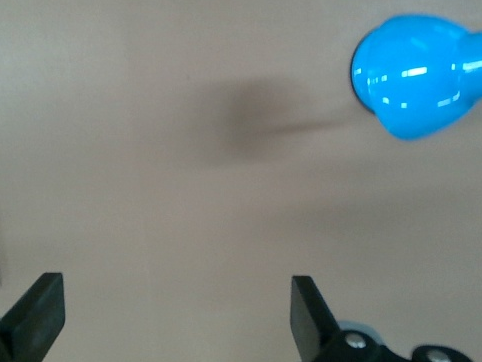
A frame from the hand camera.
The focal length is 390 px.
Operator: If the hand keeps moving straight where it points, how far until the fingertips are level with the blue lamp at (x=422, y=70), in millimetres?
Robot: Approximately 178 mm
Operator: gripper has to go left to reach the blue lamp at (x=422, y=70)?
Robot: No
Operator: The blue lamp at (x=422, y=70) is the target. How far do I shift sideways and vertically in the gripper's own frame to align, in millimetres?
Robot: 198 mm to the right, 102 mm up
